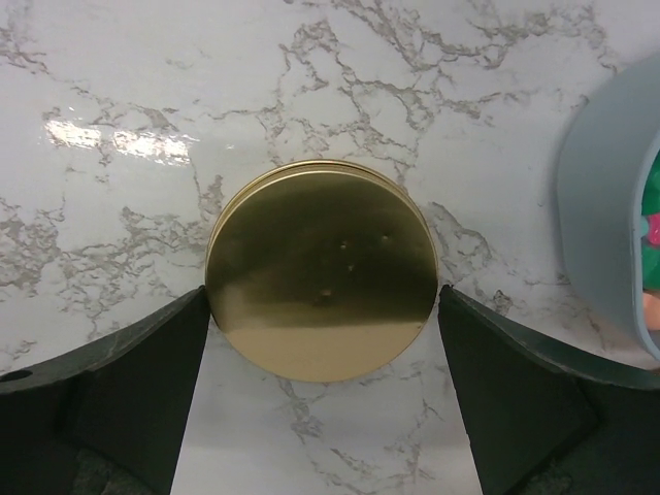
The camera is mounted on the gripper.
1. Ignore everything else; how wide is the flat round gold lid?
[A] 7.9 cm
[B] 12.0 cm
[A] 7.9 cm
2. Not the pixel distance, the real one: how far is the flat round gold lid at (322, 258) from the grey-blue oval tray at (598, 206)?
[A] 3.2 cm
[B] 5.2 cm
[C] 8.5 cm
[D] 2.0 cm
[C] 8.5 cm
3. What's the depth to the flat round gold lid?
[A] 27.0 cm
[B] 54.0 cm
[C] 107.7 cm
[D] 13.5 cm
[D] 13.5 cm
